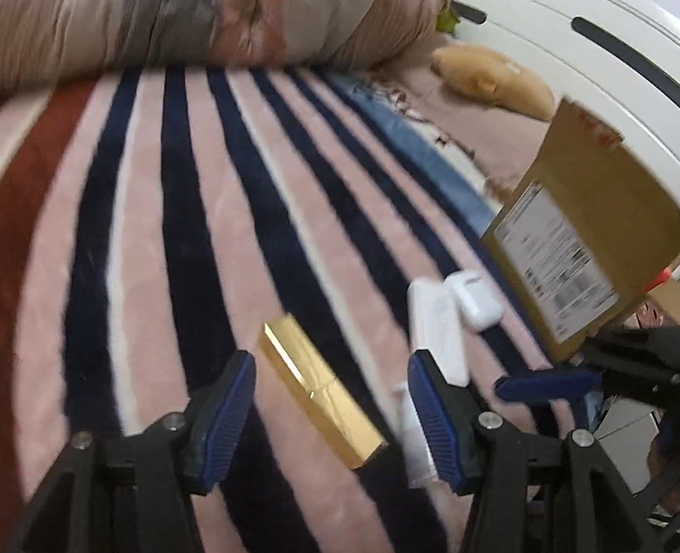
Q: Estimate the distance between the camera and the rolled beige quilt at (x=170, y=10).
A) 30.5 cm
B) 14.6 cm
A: A) 30.5 cm
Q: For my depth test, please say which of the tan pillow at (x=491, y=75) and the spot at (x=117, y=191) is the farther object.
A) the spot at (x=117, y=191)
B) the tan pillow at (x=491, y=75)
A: B) the tan pillow at (x=491, y=75)
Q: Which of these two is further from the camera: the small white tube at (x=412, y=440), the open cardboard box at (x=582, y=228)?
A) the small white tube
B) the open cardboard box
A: B) the open cardboard box
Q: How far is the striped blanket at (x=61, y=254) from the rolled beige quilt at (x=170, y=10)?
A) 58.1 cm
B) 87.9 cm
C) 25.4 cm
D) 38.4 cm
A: D) 38.4 cm
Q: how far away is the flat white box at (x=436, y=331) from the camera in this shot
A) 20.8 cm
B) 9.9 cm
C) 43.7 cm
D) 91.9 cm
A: A) 20.8 cm
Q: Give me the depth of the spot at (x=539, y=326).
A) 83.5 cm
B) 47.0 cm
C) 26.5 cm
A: C) 26.5 cm
